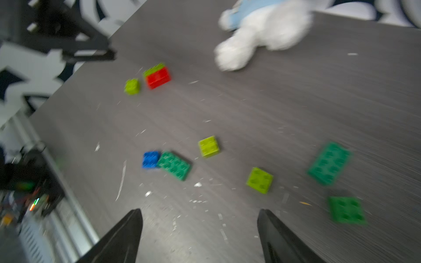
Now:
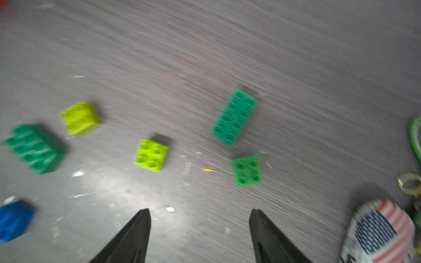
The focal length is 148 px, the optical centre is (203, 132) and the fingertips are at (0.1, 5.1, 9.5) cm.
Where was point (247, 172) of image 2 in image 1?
[349, 210]
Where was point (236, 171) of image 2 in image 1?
[336, 207]
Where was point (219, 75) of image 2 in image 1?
[312, 131]
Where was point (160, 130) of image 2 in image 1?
[262, 163]
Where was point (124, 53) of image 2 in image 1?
[239, 110]
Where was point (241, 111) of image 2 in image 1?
[339, 159]
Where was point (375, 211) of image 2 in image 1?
out of view
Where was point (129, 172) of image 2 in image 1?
[236, 191]
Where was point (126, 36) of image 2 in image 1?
[241, 101]
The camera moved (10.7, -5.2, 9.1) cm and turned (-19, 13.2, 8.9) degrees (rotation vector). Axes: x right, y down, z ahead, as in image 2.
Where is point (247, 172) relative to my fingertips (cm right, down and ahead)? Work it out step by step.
In image 1: (349, 210)
Lens distortion: small
With the camera's turn undone = (349, 210) rotated by (19, -13.2, -8.9) degrees = (290, 132)
Parallax in x = 290 - 247 = 43 px
Pixels from centre = 290 - 203 = 87 px
Depth = (focal length · move right - pixels from centre · move ahead) / parallax = (148 · 10.7 - 87 · 9.1) / 43 = (1583.6 - 791.7) / 43 = 791.9 / 43 = 18.4 cm
Right of the camera ≈ 5.5 cm
Down from the camera ≈ 4.7 cm
From the fingertips = (right, down, depth) - fingertips = (5.5, 4.7, 18.4) - (0.1, 5.1, 9.5) = (5.4, -0.4, 8.9) cm
If I closed now, would that point be between the fingertips? no
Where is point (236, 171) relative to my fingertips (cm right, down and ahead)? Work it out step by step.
In image 1: (336, 207)
Lens distortion: small
With the camera's turn undone = (336, 207) rotated by (19, -13.2, -8.9) degrees = (281, 132)
Parallax in x = 281 - 236 = 45 px
Pixels from centre = 281 - 203 = 78 px
Depth = (focal length · move right - pixels from centre · move ahead) / parallax = (148 · 10.7 - 78 · 9.1) / 45 = (1583.6 - 709.8) / 45 = 873.8 / 45 = 19.4 cm
Right of the camera ≈ 4.3 cm
Down from the camera ≈ 4.7 cm
From the fingertips = (right, down, depth) - fingertips = (4.3, 4.7, 19.4) - (0.1, 5.1, 9.5) = (4.2, -0.4, 9.9) cm
If I closed now, would that point be between the fingertips? no
